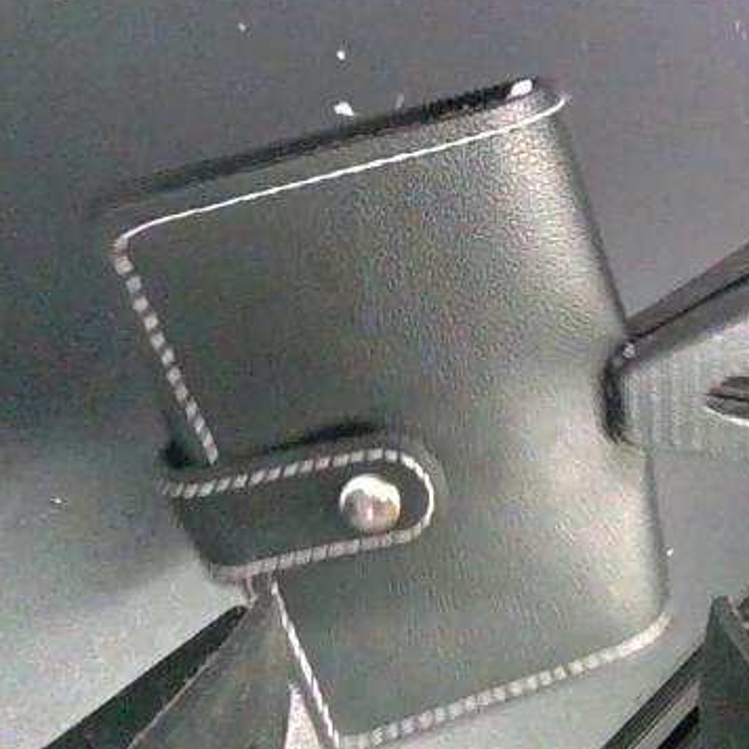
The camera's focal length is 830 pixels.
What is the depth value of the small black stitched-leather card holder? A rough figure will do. The small black stitched-leather card holder sits about 120 millimetres away.
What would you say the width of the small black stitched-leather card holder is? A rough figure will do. 70 millimetres, roughly.
